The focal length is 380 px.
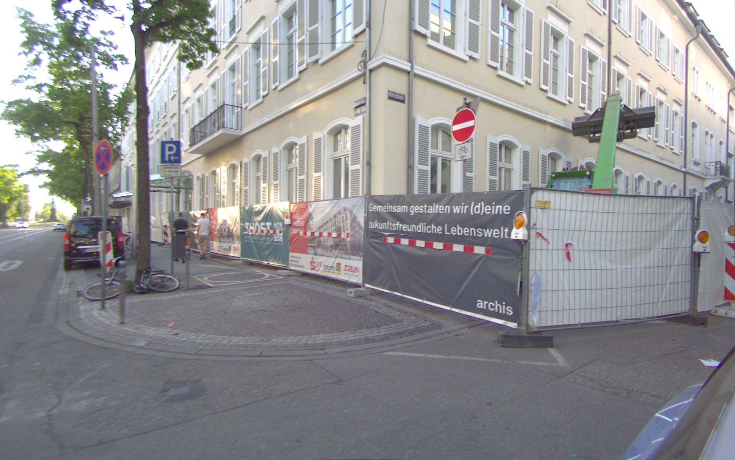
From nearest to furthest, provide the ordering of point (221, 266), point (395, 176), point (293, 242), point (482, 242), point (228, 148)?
point (482, 242)
point (395, 176)
point (293, 242)
point (221, 266)
point (228, 148)

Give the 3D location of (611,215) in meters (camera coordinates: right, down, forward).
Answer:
(3.55, -0.14, 5.41)

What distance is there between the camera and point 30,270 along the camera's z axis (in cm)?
1217

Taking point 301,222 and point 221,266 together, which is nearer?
point 301,222

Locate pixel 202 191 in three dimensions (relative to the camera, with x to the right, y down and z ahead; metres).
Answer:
(-8.15, -1.66, 19.39)

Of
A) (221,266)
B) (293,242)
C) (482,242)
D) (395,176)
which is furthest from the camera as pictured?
(221,266)

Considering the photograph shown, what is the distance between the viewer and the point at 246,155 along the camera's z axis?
14799 millimetres

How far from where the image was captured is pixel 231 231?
1392 cm

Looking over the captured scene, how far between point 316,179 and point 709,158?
95.3 ft

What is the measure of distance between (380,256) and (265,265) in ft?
20.4

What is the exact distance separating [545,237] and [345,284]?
4.73 meters

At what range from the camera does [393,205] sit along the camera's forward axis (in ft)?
23.1

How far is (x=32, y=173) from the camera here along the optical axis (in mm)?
47905

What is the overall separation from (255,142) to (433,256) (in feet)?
32.4

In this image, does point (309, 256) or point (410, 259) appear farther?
point (309, 256)

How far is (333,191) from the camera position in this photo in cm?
1027

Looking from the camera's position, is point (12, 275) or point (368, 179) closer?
point (368, 179)

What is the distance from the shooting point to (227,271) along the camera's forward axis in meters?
11.0

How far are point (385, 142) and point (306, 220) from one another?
9.76ft

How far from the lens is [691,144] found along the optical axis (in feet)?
75.7

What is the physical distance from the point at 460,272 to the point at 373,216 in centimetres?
230

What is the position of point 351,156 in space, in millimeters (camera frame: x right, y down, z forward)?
(-279, -1592, 9179)

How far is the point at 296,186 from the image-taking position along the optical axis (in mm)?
11664
